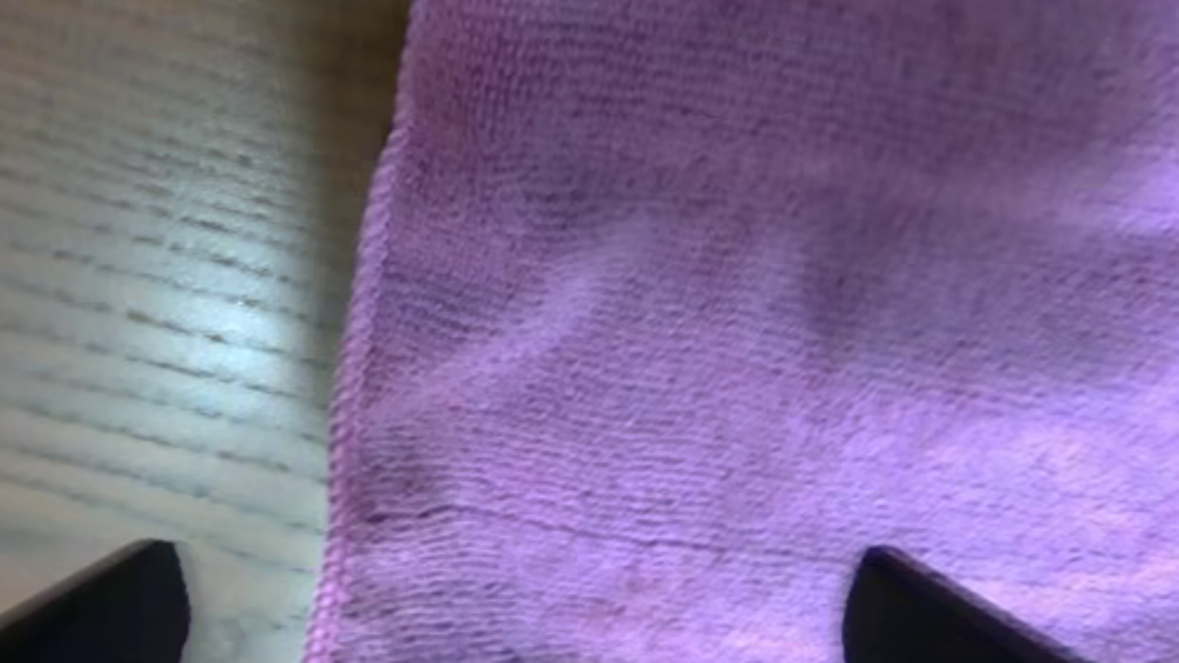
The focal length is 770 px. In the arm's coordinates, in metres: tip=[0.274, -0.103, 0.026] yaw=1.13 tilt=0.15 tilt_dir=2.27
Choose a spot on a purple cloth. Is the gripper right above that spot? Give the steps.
Purple cloth: at (802, 307)
Spot straight below the gripper: (488, 446)
Gap right in the picture ≈ 0.051 m
Gap up in the picture ≈ 0.024 m
Picture right, in the arm's axes = (cos(yaw), sin(yaw)) = (cos(1.13), sin(1.13)) = (0.427, 0.904)
Picture up, in the arm's axes = (-sin(yaw), cos(yaw)) = (-0.904, 0.427)
Move = gap right · picture right + gap up · picture up = 0.051 · (0.427, 0.904) + 0.024 · (-0.904, 0.427) = (0.000, 0.056) m
New position = tip + move = (0.274, -0.103) + (0.000, 0.056) = (0.274, -0.047) m
Length of the move = √(0.000² + 0.056²) = 0.056 m
Lined up (within 0.02 m)? 0.056 ≥ 0.02, so no
